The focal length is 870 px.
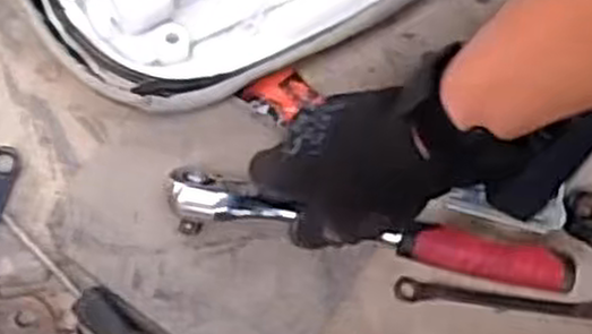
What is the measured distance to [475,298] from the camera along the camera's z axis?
1.891 feet

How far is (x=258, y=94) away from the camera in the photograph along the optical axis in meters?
0.616

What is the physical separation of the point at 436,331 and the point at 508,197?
0.519ft

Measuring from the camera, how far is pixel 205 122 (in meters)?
0.579

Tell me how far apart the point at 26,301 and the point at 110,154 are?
0.362 feet

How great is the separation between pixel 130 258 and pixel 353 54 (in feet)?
0.727

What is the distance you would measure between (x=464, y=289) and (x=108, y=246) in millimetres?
231

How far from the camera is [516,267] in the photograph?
530 millimetres

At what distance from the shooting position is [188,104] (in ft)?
1.847

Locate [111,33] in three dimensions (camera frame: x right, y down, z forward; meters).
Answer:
(-0.135, -0.097, 0.621)

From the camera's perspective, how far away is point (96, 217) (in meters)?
0.554

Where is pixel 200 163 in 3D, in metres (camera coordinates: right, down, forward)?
(-0.063, -0.002, 0.574)

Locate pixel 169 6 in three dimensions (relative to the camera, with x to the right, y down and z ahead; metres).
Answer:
(-0.091, -0.115, 0.611)

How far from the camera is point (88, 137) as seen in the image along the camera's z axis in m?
0.601

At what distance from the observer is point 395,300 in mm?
579

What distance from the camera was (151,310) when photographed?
1.752ft
